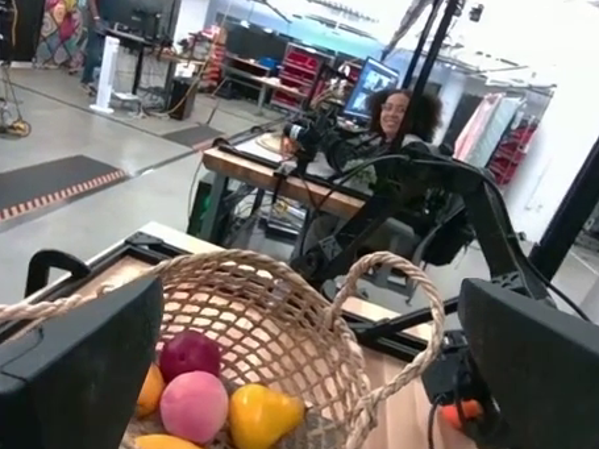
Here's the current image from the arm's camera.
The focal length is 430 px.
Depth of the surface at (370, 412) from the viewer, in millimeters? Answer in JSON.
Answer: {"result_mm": 377}
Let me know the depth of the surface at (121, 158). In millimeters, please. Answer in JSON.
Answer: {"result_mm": 4041}
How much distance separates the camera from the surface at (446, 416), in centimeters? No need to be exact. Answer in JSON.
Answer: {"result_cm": 71}
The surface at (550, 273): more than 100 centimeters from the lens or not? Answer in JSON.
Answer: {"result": false}
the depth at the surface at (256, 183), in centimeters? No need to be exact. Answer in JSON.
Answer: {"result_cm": 185}
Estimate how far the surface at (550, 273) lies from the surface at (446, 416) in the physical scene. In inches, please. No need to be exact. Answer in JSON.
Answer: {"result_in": 12}
